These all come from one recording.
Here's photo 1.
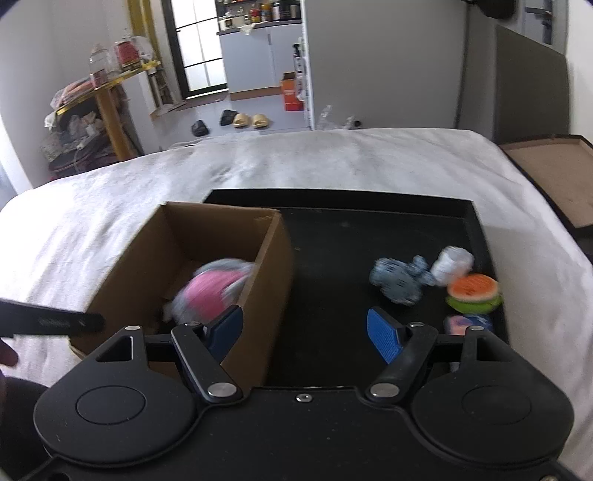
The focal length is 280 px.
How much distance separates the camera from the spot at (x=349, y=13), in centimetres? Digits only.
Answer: 100.3
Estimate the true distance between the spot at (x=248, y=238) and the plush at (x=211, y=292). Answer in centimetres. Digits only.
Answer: 8.8
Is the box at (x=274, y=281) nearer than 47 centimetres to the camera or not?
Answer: Yes
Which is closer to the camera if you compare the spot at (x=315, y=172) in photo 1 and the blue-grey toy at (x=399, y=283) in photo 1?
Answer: blue-grey toy at (x=399, y=283) in photo 1
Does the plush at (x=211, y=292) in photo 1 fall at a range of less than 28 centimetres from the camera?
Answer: Yes
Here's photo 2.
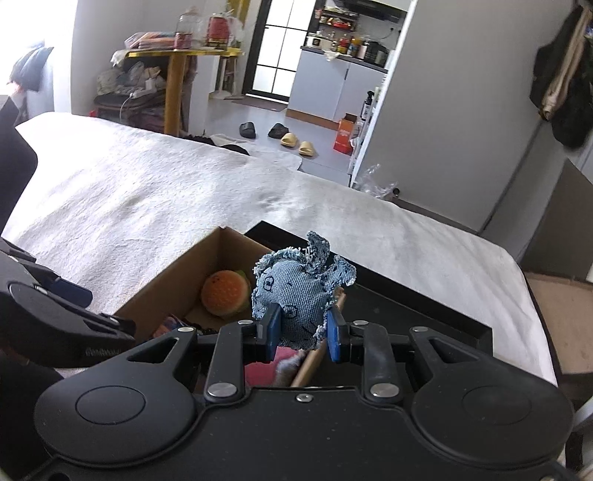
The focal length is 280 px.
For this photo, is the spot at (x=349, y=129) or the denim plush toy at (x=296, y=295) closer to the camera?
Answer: denim plush toy at (x=296, y=295)
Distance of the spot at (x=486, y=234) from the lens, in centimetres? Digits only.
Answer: 145.7
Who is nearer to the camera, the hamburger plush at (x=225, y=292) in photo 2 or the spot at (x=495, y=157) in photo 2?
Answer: hamburger plush at (x=225, y=292) in photo 2
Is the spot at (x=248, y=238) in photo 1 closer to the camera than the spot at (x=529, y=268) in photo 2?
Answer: Yes
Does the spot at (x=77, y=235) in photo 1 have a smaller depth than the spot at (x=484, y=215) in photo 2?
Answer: Yes
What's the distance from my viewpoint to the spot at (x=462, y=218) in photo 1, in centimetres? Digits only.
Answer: 35.5
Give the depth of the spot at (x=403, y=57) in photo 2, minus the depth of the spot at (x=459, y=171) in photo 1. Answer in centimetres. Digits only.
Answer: 63.0
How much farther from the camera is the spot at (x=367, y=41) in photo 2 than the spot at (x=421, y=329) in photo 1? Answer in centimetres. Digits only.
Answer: 200.5
